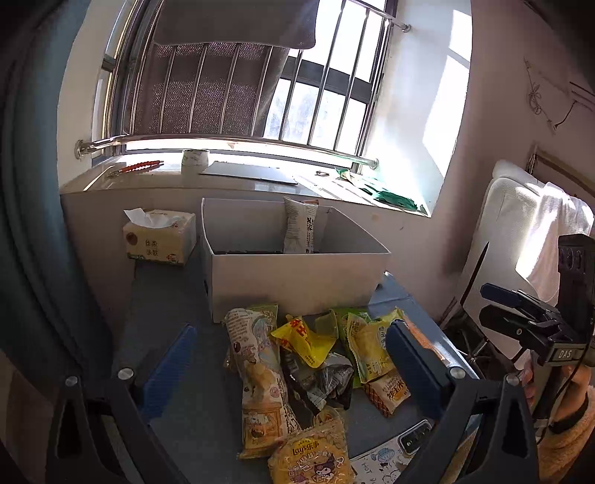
Q: Can you tell if the spot at [374, 192] is more than 1000 millimetres away from the camera?
A: No
Q: Camera-wise, the spot at [485, 257] or the spot at [321, 121], which is closer? Tell me briefly.
A: The spot at [485, 257] is nearer the lens.
Q: The spot at [247, 321] or the spot at [325, 392]: which one is nearer the camera? Tell me briefly.
A: I'd say the spot at [325, 392].
Q: Out of the spot at [146, 264] and the spot at [321, 142], which one is the farther away? Tell me briefly.
A: the spot at [321, 142]
